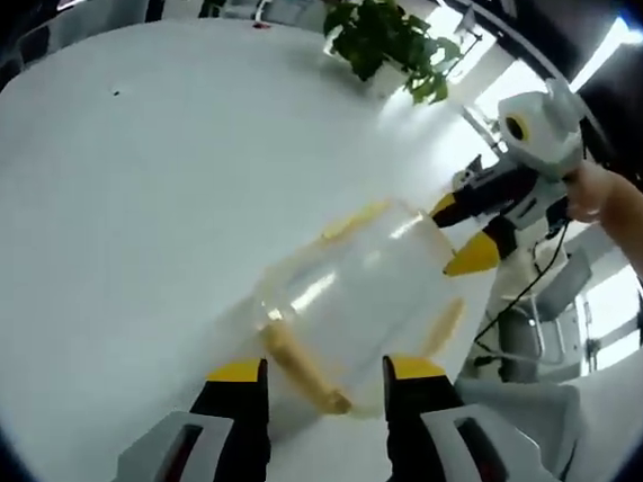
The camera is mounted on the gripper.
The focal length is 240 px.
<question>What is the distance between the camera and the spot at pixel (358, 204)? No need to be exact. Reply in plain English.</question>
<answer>The spot at pixel (358, 204) appears at a camera distance of 11 in.</answer>
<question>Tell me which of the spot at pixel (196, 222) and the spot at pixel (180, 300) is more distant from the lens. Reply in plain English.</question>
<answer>Ranking the spot at pixel (196, 222) and the spot at pixel (180, 300) by depth, the farther comes out as the spot at pixel (196, 222).</answer>
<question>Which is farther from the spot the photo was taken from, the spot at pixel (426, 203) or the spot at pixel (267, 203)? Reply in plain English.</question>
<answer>Out of the spot at pixel (426, 203) and the spot at pixel (267, 203), the one further from the camera is the spot at pixel (426, 203).</answer>
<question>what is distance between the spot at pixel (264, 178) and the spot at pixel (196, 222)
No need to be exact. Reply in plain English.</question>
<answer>The real-world distance between the spot at pixel (264, 178) and the spot at pixel (196, 222) is approximately 4 in.</answer>
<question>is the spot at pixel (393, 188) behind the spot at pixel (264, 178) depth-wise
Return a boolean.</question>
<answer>True</answer>
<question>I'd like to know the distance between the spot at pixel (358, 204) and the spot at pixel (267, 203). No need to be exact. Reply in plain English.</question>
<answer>The actual distance between the spot at pixel (358, 204) and the spot at pixel (267, 203) is close to 5 in.</answer>
